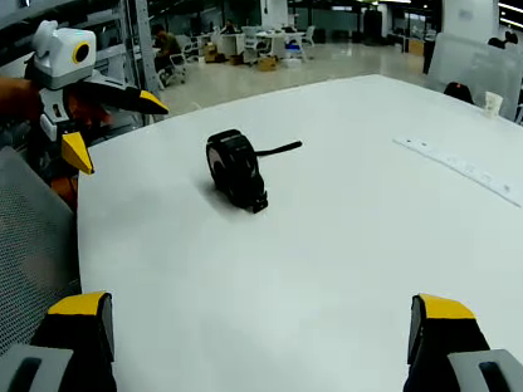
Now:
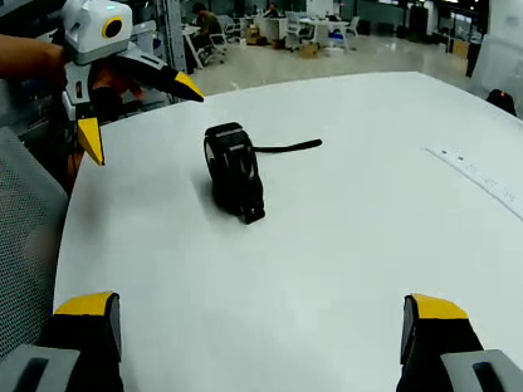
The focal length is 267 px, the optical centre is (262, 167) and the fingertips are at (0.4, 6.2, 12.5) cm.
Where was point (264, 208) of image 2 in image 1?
[266, 199]
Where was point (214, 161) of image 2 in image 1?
[220, 163]
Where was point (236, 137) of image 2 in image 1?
[240, 140]
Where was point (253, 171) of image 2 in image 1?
[254, 169]
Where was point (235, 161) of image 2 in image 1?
[241, 160]
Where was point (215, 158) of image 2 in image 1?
[221, 160]
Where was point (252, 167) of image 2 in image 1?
[254, 166]
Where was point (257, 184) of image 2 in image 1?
[258, 180]
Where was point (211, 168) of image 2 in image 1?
[214, 172]
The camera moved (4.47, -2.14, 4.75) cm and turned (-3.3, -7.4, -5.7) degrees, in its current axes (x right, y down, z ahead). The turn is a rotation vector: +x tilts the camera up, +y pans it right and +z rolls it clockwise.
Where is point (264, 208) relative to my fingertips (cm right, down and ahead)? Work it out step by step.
Match in image 1: (266, 199)
Lens distortion: small
Corrected for the turn = (266, 199) rotated by (3.3, 7.4, 5.7) degrees = (298, 186)
Parallax in x = 298 - 264 = 34 px
Pixels from centre = 298 - 262 = 36 px
Depth = (focal length * move right - pixels from centre * move ahead) / parallax = (267 * 4.47 - 36 * 4.75) / 34 = (1193.49 - 171) / 34 = 1022.49 / 34 = 30.1 cm
Right of the camera = (x - centre x) * depth / focal length = (264 - 262) * 30.1 / 267 = 0.2 cm
Down from the camera = (y - centre y) * depth / focal length = (208 - 167) * 30.1 / 267 = 4.6 cm
From the fingertips = (right, down, depth) - fingertips = (0.2, 4.6, 30.1) - (0.4, 6.2, 12.5) = (-0.2, -1.6, 17.6) cm
Between the fingers? no
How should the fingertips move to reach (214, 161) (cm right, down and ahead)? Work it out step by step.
Match in image 1: (220, 163)
Lens distortion: small
Corrected for the turn = (220, 163) rotated by (3.3, 7.4, 5.7) degrees = (256, 145)
Parallax in x = 256 - 214 = 42 px
Pixels from centre = 256 - 262 = -6 px
Depth = (focal length * move right - pixels from centre * move ahead) / parallax = (267 * 4.47 - (-6) * 4.75) / 42 = (1193.49 - (-28.5)) / 42 = 1221.99 / 42 = 29.1 cm
Right of the camera = (x - centre x) * depth / focal length = (214 - 262) * 29.1 / 267 = -5.2 cm
Down from the camera = (y - centre y) * depth / focal length = (161 - 167) * 29.1 / 267 = -0.7 cm
From the fingertips = (right, down, depth) - fingertips = (-5.2, -0.7, 29.1) - (0.4, 6.2, 12.5) = (-5.6, -6.9, 16.6) cm
Between the fingers? no
